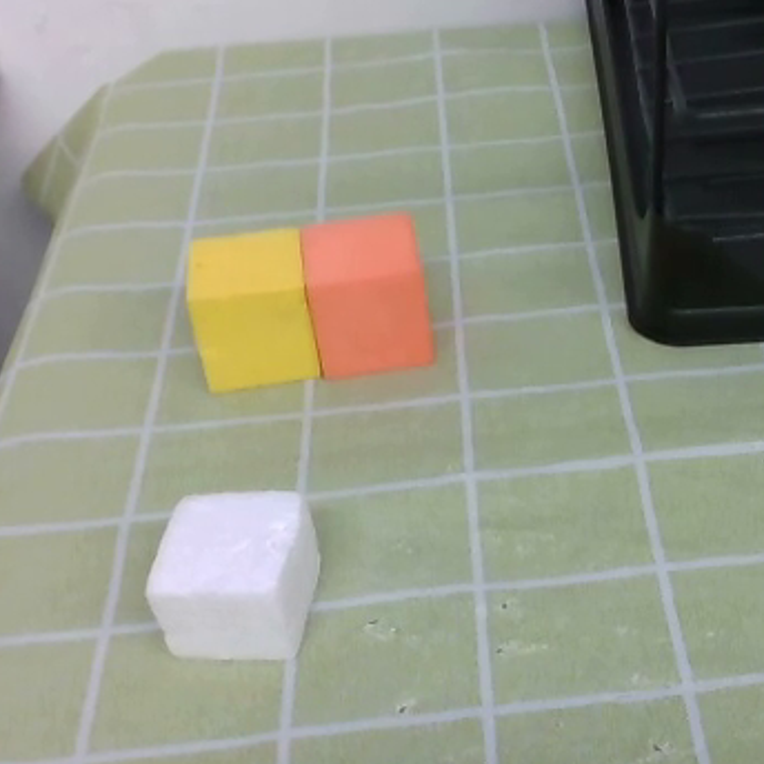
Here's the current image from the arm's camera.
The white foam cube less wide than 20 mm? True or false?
False
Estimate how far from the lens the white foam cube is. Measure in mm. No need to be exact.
341
